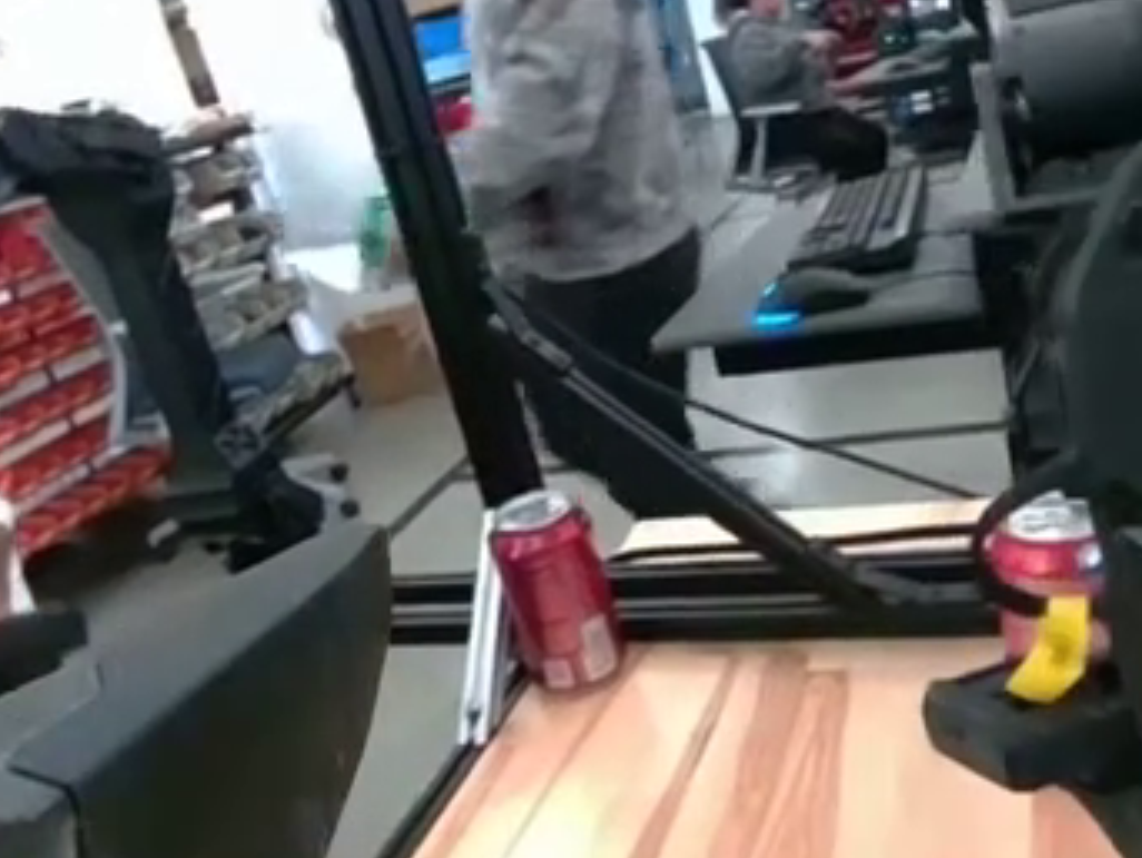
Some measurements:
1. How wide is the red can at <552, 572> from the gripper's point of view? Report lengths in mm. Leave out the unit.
63
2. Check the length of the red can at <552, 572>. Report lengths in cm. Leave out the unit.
12.7
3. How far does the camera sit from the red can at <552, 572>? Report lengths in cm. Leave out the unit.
67.2
